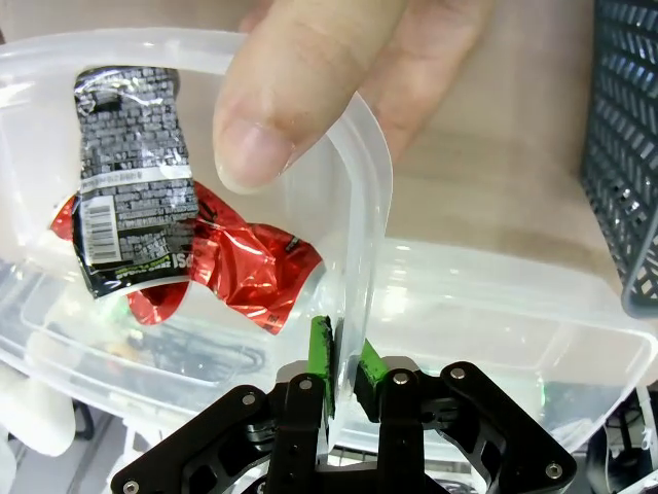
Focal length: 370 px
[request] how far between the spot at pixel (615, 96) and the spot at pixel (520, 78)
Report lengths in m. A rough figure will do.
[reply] Roughly 0.07 m
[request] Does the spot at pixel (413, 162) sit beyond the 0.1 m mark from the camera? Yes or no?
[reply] Yes
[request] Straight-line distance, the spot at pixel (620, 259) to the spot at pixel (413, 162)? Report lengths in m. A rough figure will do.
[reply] Roughly 0.16 m
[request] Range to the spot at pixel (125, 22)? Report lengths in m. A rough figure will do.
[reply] Roughly 0.23 m
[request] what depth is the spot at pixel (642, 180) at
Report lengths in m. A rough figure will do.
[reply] Roughly 0.14 m
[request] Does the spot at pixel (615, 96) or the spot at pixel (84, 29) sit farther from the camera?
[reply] The spot at pixel (84, 29)
